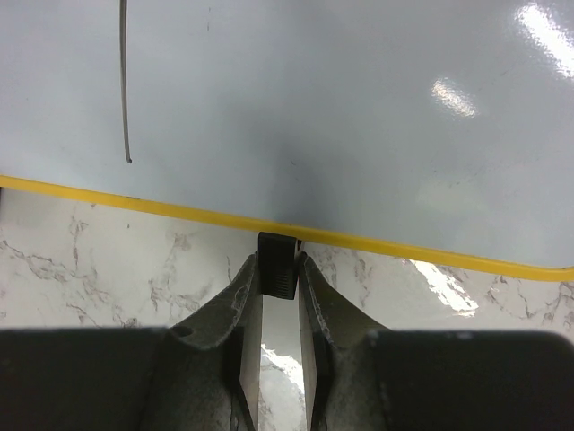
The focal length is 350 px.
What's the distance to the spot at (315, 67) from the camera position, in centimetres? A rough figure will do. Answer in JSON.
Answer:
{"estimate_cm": 15}
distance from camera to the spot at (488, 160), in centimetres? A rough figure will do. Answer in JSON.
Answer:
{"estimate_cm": 14}
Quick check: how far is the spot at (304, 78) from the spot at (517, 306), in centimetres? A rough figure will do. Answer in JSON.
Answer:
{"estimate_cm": 13}
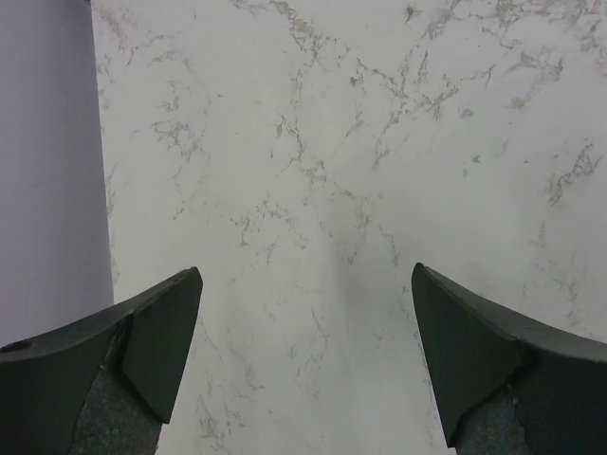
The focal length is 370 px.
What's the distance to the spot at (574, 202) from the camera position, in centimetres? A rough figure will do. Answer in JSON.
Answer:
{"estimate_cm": 21}
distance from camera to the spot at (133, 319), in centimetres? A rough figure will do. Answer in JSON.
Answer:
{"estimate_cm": 9}
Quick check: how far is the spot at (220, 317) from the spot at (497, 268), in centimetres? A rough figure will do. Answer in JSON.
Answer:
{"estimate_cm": 21}
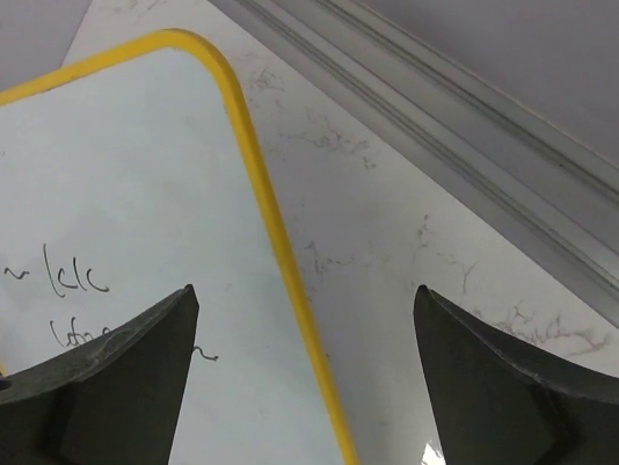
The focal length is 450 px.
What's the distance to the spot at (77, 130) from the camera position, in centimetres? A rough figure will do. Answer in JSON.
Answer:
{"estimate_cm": 20}
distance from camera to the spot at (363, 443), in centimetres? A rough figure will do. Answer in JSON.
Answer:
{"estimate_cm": 28}
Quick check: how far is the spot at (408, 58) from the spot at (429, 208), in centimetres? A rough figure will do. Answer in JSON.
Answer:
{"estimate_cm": 12}
